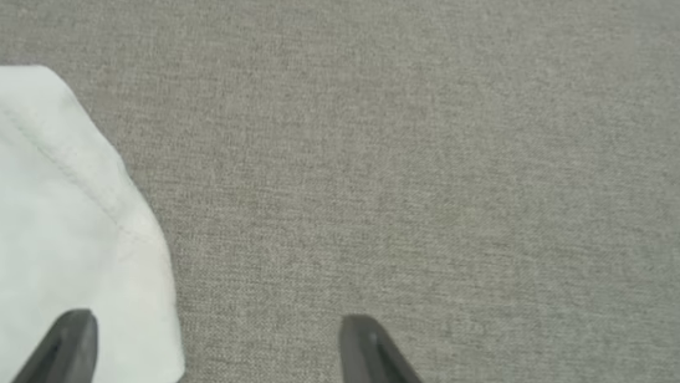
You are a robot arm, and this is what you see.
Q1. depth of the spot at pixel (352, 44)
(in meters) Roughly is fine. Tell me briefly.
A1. Roughly 0.27 m from the viewpoint.

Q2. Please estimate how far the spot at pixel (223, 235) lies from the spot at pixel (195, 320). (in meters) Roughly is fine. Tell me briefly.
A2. Around 0.03 m.

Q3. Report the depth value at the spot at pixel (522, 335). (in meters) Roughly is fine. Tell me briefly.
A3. Somewhere near 0.19 m.

